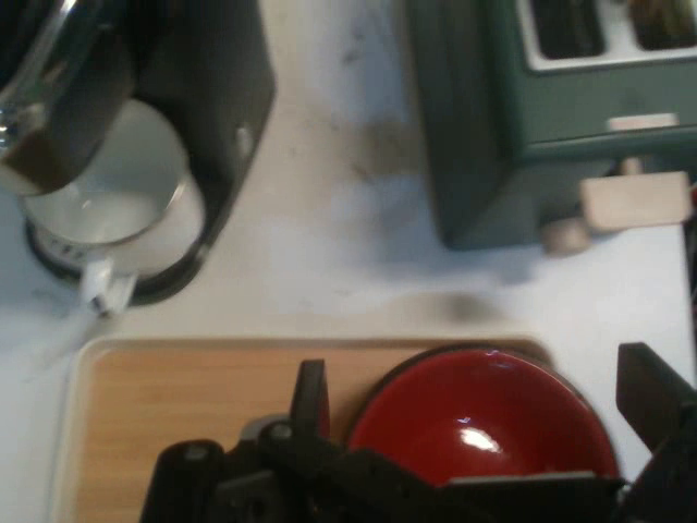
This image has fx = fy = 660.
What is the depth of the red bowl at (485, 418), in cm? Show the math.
True size ≈ 13.4 cm
Edges: (353, 420), (591, 408)
Size in pixels = √((591 − 353)² + (420 − 408)²) = 238 px
Distance from the camera = focal length × true size / size in pixels = 660 × 13.4 / 238 = 37.2 cm
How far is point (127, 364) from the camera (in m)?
0.411
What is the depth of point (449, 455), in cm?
40.1
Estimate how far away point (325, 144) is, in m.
0.464
